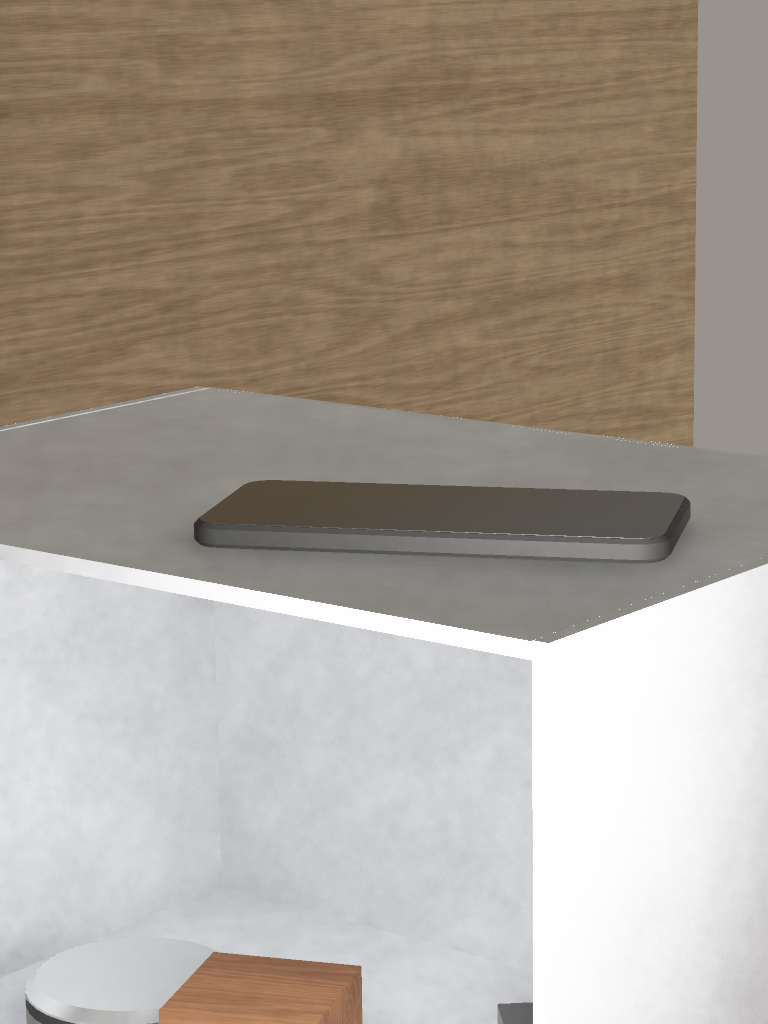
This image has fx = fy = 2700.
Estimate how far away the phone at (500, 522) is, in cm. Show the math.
True size ≈ 16.0 cm
Opposite edges: (205, 513), (684, 528)
Apparent size = sqrt((684 - 205)^2 + (528 - 513)^2) = 479 px
Depth = focal length * true size / apparent size = 2700 * 16.0 / 479 = 90.2 cm
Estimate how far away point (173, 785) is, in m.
1.22
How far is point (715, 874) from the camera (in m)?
0.86
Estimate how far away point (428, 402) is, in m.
5.71
